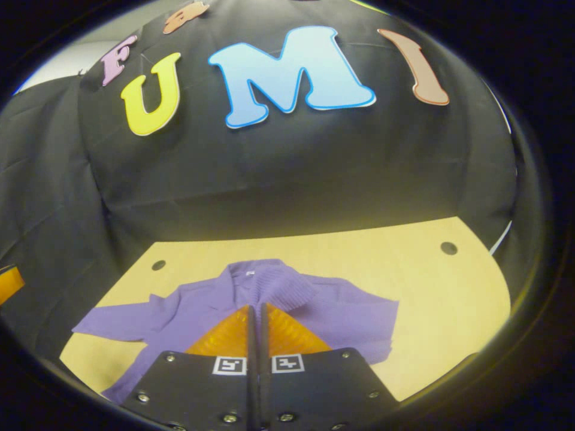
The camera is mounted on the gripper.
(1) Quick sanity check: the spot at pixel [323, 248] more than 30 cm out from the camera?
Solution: Yes.
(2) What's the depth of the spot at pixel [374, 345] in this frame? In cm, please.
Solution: Roughly 20.3 cm.
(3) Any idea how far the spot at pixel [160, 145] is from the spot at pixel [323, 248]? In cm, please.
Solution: Roughly 60.7 cm.
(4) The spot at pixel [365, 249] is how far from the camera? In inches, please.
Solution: Roughly 18.0 in.
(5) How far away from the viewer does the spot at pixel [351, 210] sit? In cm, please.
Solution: Roughly 50.3 cm.
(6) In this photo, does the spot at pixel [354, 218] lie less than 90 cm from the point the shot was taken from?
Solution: Yes.
